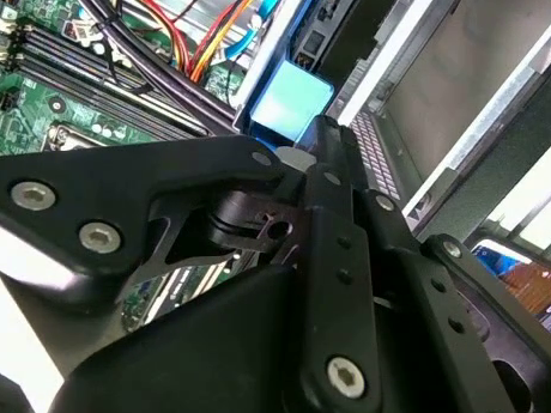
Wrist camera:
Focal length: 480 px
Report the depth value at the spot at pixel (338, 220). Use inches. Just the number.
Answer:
3.9
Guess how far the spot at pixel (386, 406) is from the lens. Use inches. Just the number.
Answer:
2.9
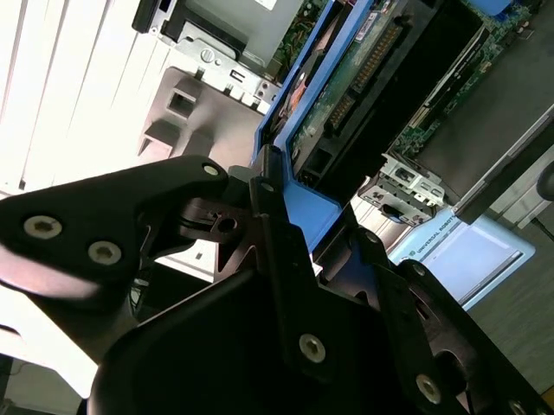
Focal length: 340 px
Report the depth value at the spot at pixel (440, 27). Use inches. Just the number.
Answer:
4.4
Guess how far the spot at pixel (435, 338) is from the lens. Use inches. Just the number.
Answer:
4.1
